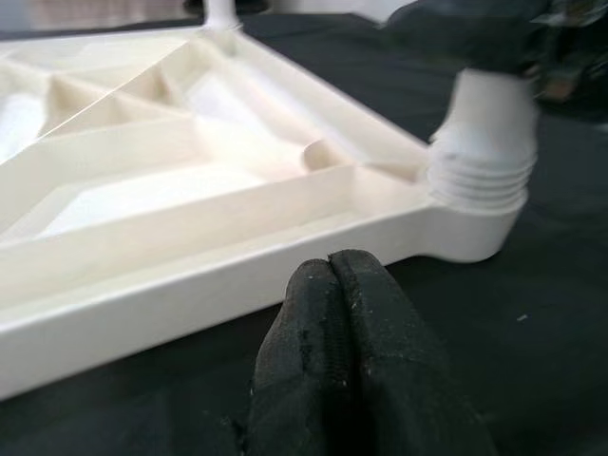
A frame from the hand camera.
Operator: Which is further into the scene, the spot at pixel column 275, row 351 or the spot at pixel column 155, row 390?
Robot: The spot at pixel column 155, row 390.
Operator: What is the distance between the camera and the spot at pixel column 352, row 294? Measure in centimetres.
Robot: Around 7.4 cm.
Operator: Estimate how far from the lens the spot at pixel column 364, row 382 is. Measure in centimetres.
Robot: Around 6.0 cm.
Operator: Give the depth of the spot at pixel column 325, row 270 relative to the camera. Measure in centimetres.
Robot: Around 8.3 cm.
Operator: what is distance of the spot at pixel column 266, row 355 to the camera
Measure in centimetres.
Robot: Around 6.6 cm.
